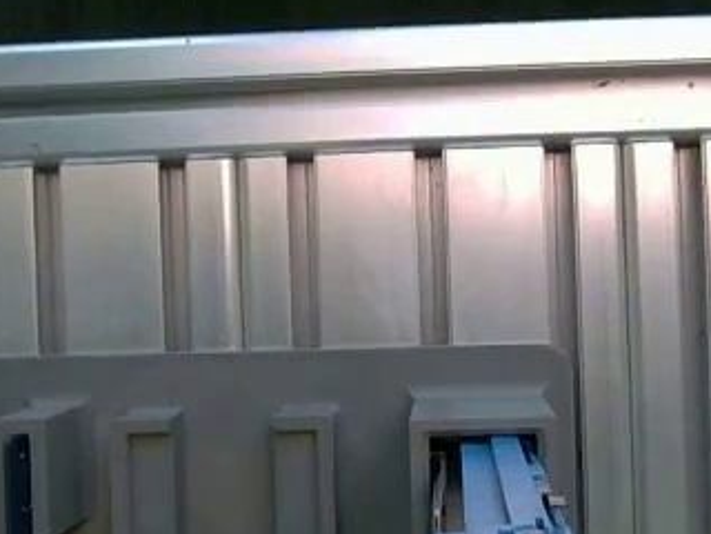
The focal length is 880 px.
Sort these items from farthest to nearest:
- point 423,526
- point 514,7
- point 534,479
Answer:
1. point 514,7
2. point 423,526
3. point 534,479

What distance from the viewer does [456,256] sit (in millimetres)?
268

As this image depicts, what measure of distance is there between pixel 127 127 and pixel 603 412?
0.170 m

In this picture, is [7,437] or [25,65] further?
[25,65]

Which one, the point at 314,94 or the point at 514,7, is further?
the point at 514,7

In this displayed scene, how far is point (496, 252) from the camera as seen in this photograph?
267 millimetres

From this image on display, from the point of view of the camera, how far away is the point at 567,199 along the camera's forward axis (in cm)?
26.7

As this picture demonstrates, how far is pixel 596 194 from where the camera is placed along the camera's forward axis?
26.4 centimetres

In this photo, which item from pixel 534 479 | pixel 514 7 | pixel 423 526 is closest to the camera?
pixel 534 479

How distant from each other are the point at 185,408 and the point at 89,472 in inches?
1.36

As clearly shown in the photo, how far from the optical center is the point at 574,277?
0.266 meters

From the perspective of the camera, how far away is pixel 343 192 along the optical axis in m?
0.272

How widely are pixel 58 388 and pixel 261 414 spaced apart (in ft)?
0.204

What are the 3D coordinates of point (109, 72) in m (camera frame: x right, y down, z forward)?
(-0.075, -0.060, 0.279)

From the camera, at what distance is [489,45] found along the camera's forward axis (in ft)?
0.871

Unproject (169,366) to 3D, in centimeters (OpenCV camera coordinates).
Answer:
(-5.5, 3.0, 27.0)

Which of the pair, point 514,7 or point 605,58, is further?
point 514,7

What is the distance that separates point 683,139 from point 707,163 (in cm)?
1.1

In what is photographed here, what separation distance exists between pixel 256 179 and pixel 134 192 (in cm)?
3.8

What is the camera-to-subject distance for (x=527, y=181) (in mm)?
266

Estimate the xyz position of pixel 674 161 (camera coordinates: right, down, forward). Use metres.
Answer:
(0.098, -0.033, 0.262)

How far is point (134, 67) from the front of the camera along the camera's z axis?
0.912 feet
